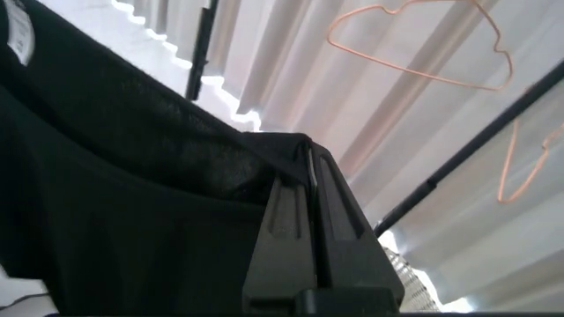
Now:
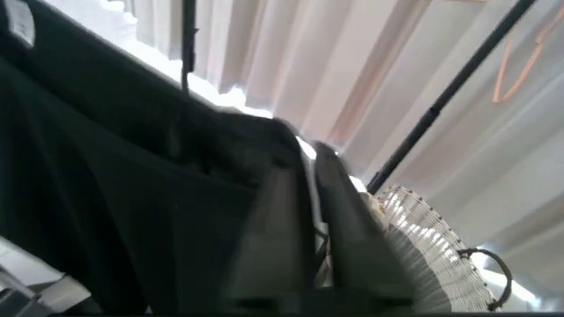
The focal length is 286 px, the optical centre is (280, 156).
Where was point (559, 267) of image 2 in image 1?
out of view
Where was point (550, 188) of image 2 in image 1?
[537, 271]
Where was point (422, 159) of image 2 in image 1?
[412, 220]
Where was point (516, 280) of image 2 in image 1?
out of view
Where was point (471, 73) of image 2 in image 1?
[471, 153]
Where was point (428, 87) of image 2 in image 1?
[426, 151]
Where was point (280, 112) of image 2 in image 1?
hidden
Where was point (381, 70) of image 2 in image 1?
[382, 127]
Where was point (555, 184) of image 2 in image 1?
[543, 267]
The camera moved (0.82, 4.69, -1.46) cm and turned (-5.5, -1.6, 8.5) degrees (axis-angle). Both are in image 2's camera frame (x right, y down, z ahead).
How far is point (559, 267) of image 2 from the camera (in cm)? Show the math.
In image 1: out of view, so can't triangulate
Depth by eye ~ 100.5 cm
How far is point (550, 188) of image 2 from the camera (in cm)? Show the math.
In image 1: (537, 271)
Lens distortion: too large to triangulate
Depth by eye ~ 86.9 cm
